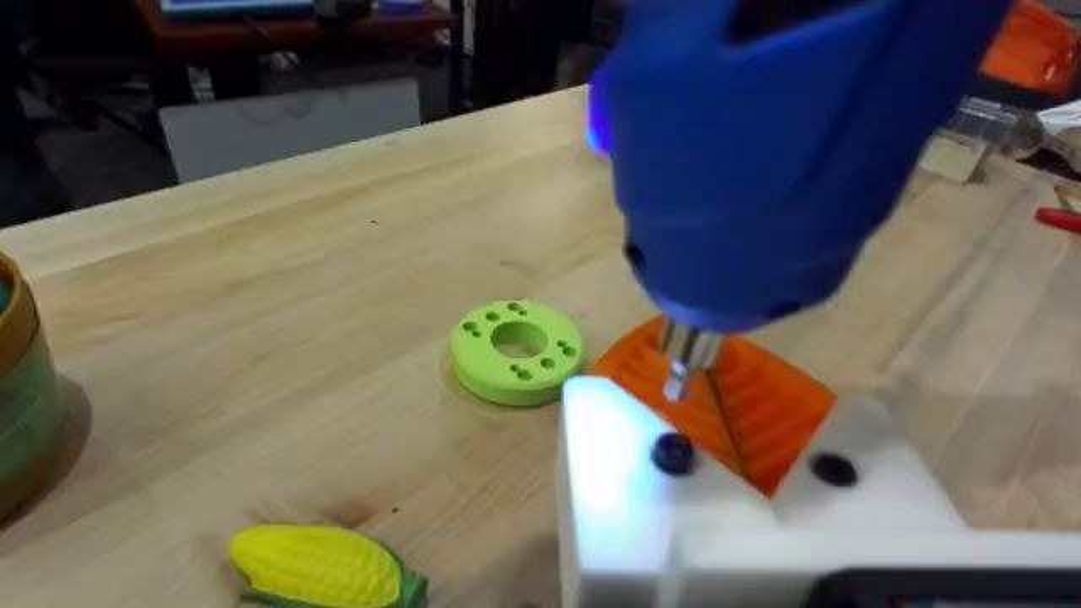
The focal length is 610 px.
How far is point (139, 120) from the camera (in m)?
2.288
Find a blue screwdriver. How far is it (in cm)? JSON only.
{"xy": [777, 152], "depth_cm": 7.0}
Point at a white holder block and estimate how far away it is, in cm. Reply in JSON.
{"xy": [610, 505], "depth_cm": 10.5}
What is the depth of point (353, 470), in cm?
34.0
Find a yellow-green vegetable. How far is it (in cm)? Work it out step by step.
Position in the image: (321, 566)
Edges: (232, 565), (402, 565)
Size in pixels = 402 − 232 = 170 px
Actual size ≈ 7.8 cm
Depth = focal length × actual size ÷ size in pixels = 610 × 7.8 ÷ 170 = 28.0 cm
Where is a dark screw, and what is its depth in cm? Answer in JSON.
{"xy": [671, 455], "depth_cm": 11.2}
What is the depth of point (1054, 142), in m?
0.780
